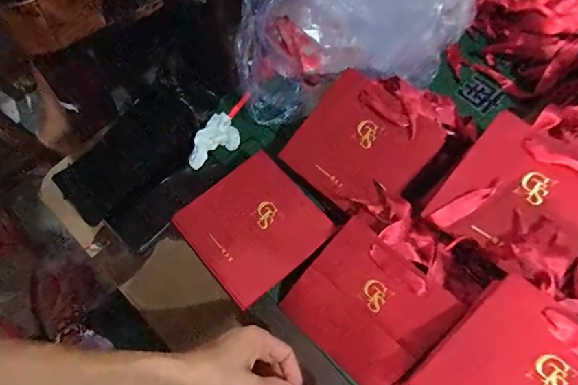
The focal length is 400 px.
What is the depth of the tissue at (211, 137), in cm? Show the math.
Edges: (188, 157), (239, 132)
Real span ≈ 7.8 cm
Apparent span = √((239 - 188)² + (157 - 132)²) = 57 px
Depth = focal length · real span / apparent span = 400 · 7.8 / 57 = 54.7 cm
